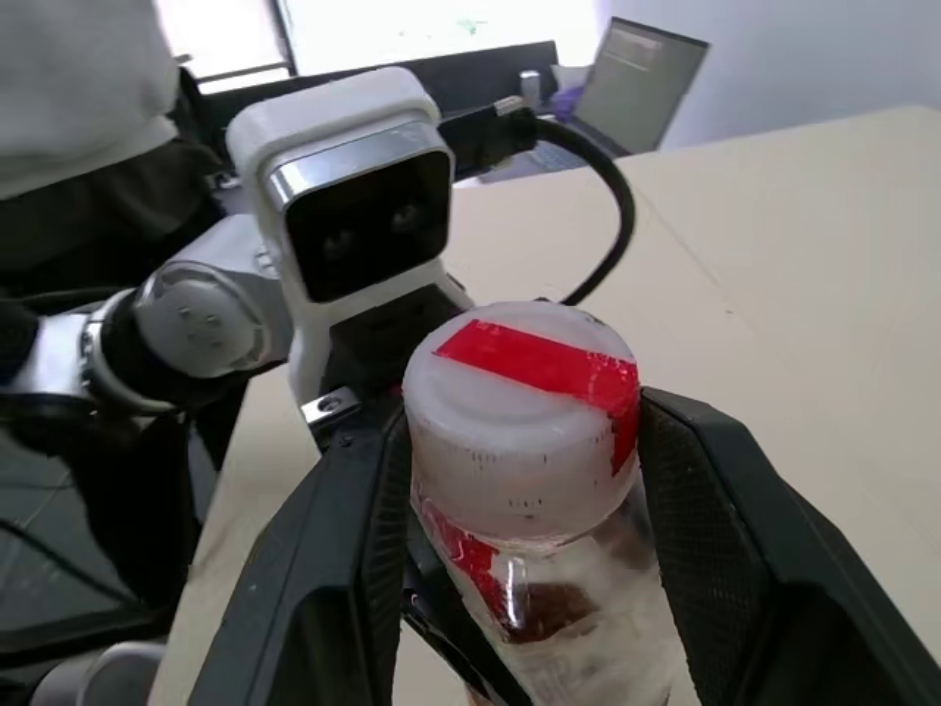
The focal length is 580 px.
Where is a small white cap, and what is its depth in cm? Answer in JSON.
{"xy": [515, 456], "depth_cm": 8.4}
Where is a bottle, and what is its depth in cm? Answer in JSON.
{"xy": [521, 390], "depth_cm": 9.1}
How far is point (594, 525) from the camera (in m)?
0.096
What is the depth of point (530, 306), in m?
0.109
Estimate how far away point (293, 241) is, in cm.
13.0
